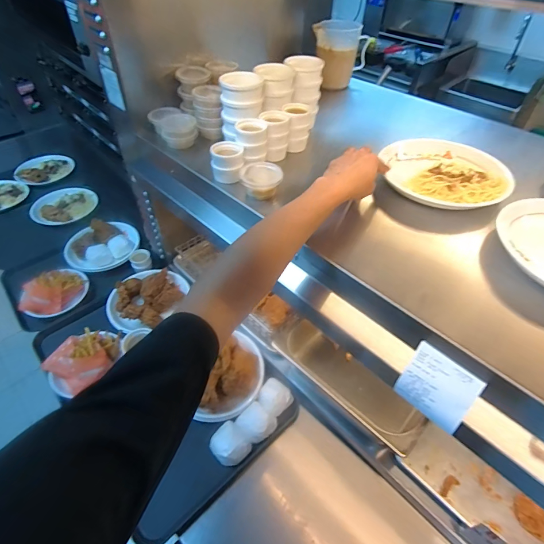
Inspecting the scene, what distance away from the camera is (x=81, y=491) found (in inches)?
8.54

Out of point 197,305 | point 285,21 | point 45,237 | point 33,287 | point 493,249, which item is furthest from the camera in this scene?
point 45,237

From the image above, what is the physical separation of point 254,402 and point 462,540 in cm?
43.2

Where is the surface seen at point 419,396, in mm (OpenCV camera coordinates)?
(181, 153, 445)

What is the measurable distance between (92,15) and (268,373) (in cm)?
80.5

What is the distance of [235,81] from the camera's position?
64.6 centimetres

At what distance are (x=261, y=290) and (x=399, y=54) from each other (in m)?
2.220

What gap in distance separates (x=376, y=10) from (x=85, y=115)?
1.860m

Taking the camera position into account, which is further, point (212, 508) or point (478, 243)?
point (212, 508)

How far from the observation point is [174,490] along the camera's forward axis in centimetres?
66.0

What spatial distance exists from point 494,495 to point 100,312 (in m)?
0.969

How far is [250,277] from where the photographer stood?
0.385 metres

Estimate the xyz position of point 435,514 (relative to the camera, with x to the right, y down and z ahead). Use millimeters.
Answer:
(296, 441, 658)

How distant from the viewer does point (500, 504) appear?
2.156 feet

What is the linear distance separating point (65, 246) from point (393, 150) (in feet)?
3.151

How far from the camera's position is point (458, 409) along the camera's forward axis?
422 mm

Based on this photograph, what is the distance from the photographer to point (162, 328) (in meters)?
0.333

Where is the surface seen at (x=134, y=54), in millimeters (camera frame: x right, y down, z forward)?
(-528, -830, 1312)

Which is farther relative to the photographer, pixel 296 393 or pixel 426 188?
pixel 296 393

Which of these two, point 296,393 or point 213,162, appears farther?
point 296,393

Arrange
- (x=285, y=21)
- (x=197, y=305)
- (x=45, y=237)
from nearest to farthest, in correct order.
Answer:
(x=197, y=305) < (x=285, y=21) < (x=45, y=237)

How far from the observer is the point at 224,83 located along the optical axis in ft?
2.085

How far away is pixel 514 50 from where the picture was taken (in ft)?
6.338
